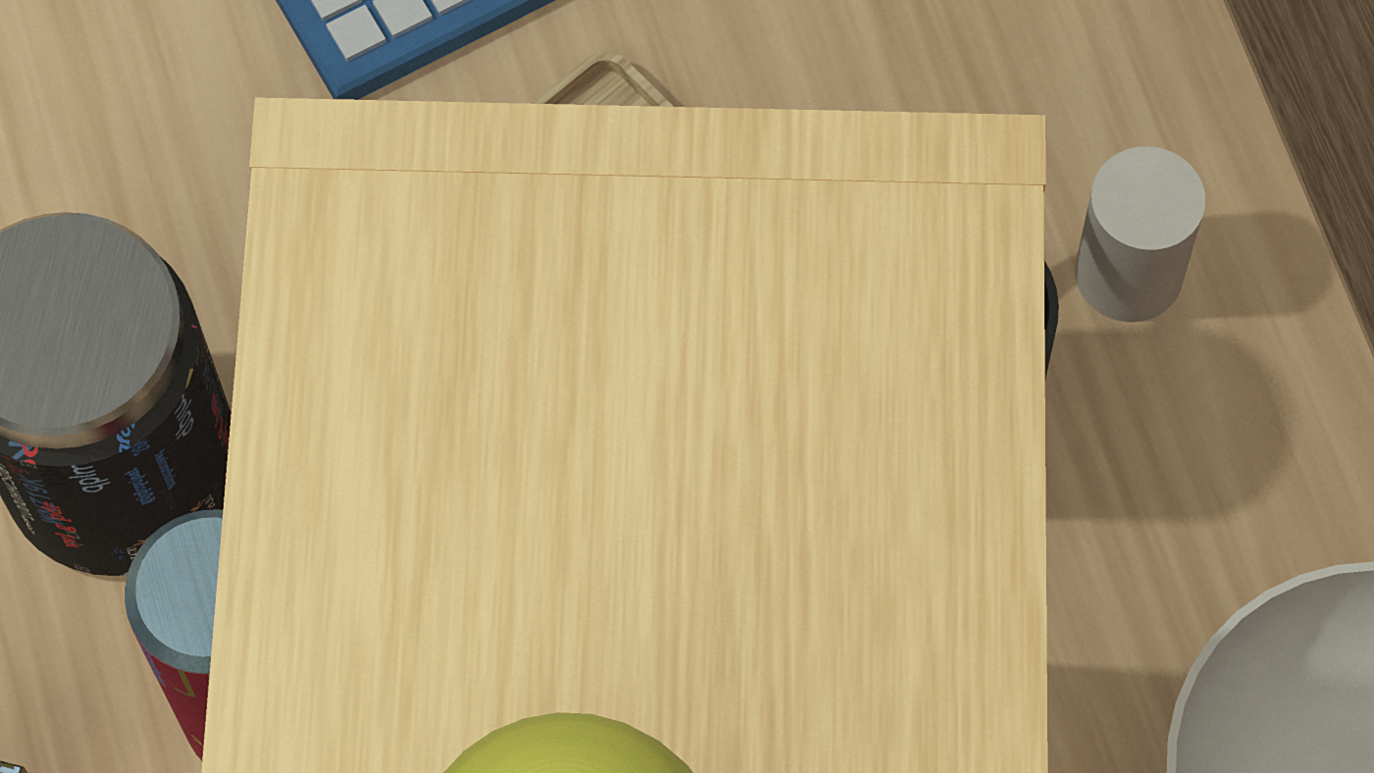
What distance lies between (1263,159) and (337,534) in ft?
1.913

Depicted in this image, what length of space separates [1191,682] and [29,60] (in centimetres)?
48.2

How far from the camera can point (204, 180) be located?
1.300m

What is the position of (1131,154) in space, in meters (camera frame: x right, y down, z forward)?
(0.152, -0.079, 1.230)

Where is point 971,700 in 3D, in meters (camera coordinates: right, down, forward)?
(0.062, 0.069, 0.788)

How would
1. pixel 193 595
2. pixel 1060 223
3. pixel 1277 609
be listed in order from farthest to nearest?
pixel 1060 223, pixel 1277 609, pixel 193 595

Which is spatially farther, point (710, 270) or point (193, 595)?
point (193, 595)

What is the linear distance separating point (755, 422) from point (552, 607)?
63 millimetres

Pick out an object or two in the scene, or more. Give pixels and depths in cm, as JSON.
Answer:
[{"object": "cylinder", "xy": [1138, 233], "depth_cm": 121.9}]

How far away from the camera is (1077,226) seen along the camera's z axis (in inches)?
50.78

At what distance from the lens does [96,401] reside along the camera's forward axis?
1125 millimetres

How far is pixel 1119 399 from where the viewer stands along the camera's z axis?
1.265 metres

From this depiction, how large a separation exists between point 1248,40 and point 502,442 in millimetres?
1418

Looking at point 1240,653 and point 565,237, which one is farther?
point 1240,653

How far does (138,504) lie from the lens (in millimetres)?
1183

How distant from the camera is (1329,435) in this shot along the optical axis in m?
1.259

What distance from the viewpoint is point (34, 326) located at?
1.135 meters

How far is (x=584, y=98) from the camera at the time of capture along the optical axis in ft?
4.290
